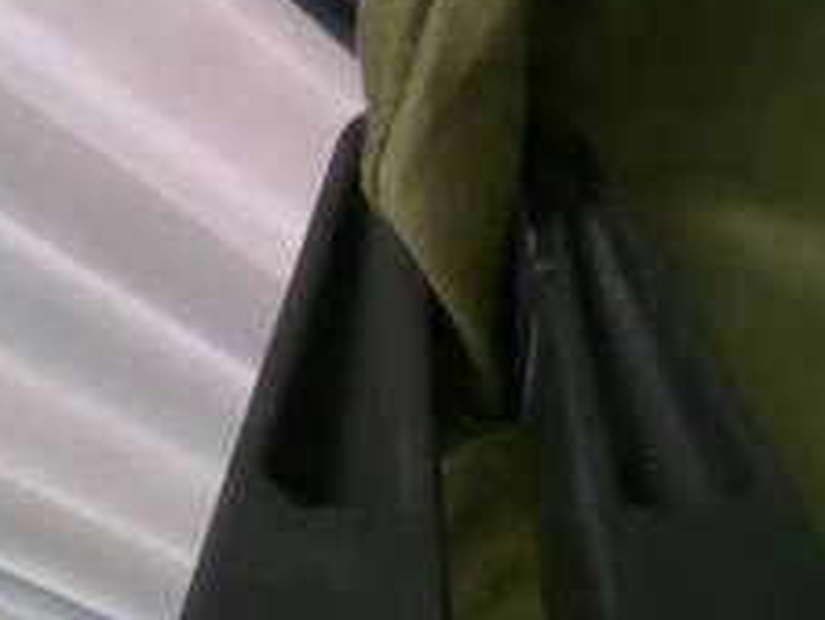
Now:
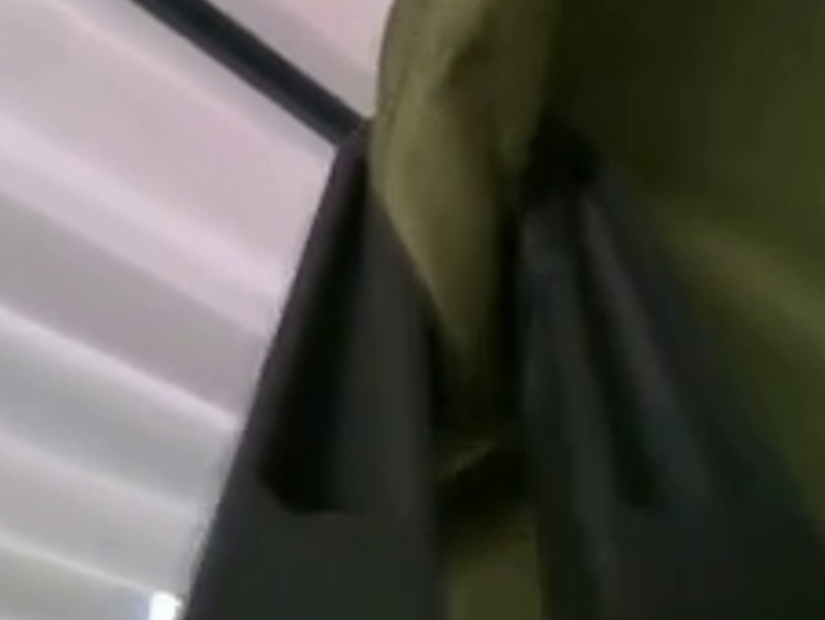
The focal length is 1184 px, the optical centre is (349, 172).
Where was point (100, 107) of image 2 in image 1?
[281, 122]
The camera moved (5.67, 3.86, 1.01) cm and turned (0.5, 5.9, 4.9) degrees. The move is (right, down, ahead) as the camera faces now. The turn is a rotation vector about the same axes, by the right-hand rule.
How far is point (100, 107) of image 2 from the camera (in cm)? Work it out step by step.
Same point in image 1: (281, 122)
Lens distortion: small
With the camera's turn undone = (281, 122) rotated by (-0.5, -5.9, -4.9) degrees = (154, 143)
Disparity in x = 154 - 100 = 54 px
Pixels from centre = 154 - 349 = -195 px
Depth = (focal length · move right - pixels from centre · move ahead) / disparity = (1184 · 5.67 - (-195) · 1.01) / 54 = (6713.28 - (-196.95)) / 54 = 6910.23 / 54 = 128.0 cm
